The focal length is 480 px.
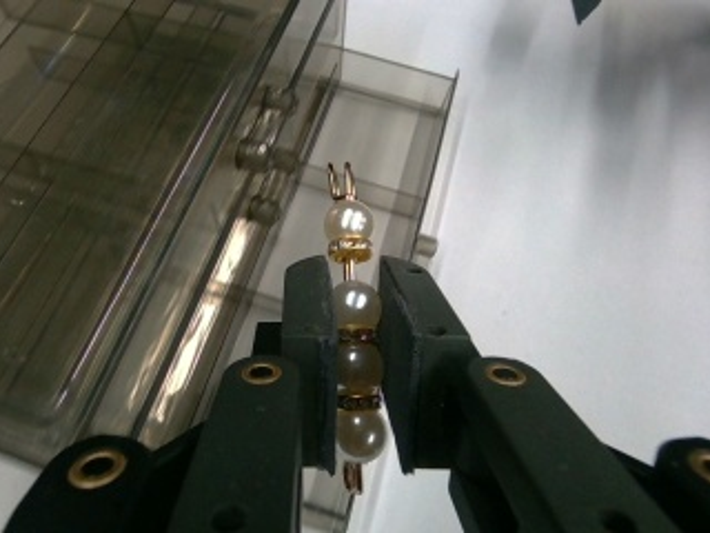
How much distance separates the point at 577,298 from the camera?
245mm

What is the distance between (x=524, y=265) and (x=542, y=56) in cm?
15.1

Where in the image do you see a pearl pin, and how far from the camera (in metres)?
(351, 334), 0.099 metres

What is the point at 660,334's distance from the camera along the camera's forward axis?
24.2 centimetres

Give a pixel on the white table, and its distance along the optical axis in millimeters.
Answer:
[606,223], 266 millimeters

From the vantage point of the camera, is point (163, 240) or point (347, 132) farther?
point (347, 132)

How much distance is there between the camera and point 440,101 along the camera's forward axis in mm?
279

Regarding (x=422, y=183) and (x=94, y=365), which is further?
(x=422, y=183)

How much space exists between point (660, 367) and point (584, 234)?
7.2 centimetres

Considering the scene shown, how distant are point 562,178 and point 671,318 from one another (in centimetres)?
8.8

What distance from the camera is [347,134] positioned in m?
0.27

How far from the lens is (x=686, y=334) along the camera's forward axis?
0.798 ft

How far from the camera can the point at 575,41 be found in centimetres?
32.4

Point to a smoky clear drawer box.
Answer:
(49, 189)

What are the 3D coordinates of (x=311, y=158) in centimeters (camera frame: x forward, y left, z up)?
(26.4, 2.4, 5.9)

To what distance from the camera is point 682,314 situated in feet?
0.81

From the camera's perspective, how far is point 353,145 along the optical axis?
27.0cm

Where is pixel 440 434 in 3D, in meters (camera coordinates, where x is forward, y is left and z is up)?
(0.078, -0.013, -0.027)

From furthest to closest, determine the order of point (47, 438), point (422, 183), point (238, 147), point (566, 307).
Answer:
point (422, 183), point (566, 307), point (238, 147), point (47, 438)

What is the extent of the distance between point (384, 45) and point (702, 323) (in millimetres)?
232
